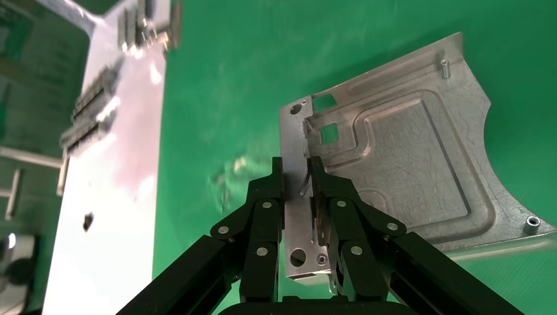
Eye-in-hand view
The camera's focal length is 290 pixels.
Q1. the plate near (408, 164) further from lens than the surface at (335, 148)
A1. no

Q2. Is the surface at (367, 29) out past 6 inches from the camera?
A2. yes

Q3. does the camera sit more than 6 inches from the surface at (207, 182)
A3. yes

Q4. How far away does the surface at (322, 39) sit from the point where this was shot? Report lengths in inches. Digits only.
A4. 9.5

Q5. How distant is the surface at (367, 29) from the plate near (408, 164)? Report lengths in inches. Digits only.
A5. 4.5

